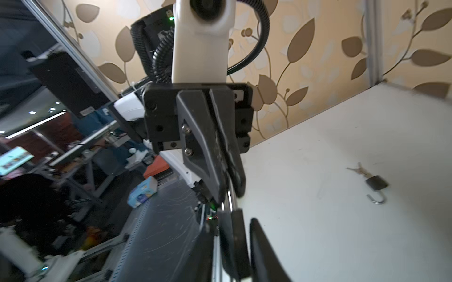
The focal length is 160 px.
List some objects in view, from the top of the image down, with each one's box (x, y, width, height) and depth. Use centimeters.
- black monitor: [30, 52, 80, 66]; 67.1 cm
- blue tissue box: [127, 176, 31, 32]; 83.0 cm

